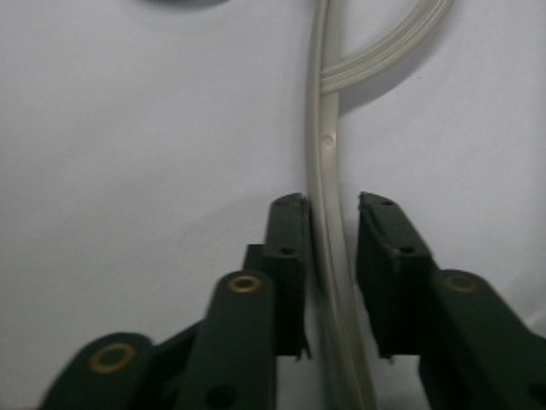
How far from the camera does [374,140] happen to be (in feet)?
0.39

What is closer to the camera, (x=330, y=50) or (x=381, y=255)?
(x=381, y=255)

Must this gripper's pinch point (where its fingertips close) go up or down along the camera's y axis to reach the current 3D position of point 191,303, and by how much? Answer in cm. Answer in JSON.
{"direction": "down", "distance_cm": 2.1}

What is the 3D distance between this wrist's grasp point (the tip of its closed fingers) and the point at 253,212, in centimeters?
2.3

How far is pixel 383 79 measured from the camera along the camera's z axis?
0.369 feet

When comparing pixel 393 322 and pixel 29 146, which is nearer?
pixel 393 322

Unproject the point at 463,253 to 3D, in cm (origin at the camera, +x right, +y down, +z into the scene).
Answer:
(5.6, 1.4, 10.6)

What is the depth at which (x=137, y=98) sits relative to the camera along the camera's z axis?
0.418ft

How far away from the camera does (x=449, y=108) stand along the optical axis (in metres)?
0.12

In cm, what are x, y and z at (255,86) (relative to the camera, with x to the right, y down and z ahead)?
(-0.6, -4.0, 12.6)

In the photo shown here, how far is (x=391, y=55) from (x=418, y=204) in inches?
1.77

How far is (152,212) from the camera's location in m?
0.12

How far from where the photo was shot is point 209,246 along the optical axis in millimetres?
112

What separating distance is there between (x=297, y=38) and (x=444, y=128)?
0.194ft

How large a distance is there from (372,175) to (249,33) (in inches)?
2.66

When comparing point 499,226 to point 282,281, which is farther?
point 499,226

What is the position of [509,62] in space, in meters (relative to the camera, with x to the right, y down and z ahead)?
(0.081, -0.049, 0.121)

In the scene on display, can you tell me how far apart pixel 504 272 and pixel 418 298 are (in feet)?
0.17

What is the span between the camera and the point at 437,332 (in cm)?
6.3

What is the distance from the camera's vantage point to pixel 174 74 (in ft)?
0.42

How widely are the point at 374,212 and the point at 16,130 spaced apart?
120 mm

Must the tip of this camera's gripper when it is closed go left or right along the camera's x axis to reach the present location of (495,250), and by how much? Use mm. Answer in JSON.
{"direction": "right", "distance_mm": 50}

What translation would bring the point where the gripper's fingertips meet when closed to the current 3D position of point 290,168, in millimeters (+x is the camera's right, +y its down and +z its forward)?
(-10, -19, 4)

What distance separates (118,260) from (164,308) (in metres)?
0.02

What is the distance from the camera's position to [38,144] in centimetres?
12.5
